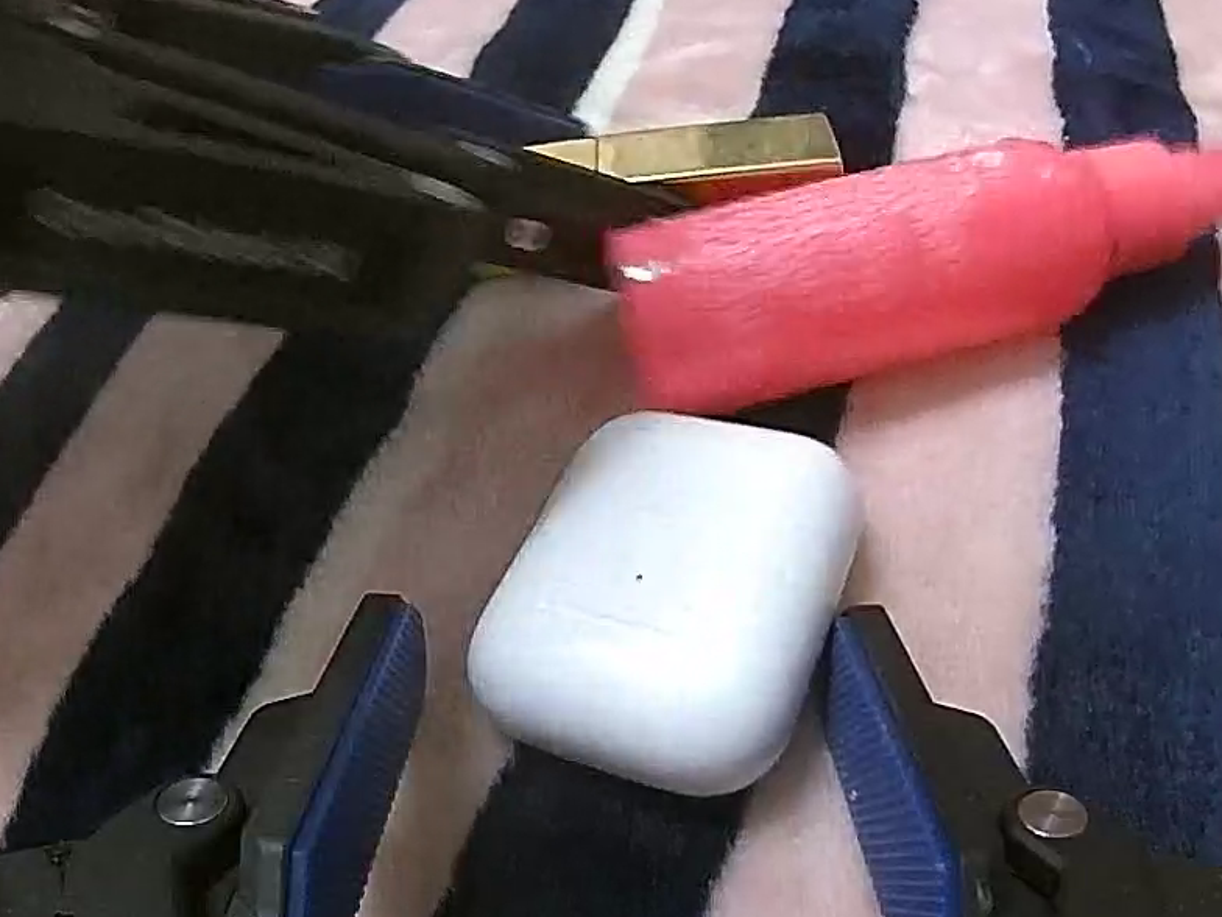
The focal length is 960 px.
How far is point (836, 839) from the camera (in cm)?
10.6
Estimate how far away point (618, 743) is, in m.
0.103
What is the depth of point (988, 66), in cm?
19.8
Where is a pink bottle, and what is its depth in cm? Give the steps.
Position in the image: (762, 298)
Opposite edges: (920, 159), (966, 348)
Apparent size = √((966 − 920)² + (348 − 159)²) = 195 px
True size ≈ 3.0 cm
Depth = focal length × true size / apparent size = 960 × 3.0 / 195 = 14.8 cm
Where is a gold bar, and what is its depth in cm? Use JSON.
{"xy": [736, 158], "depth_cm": 16.4}
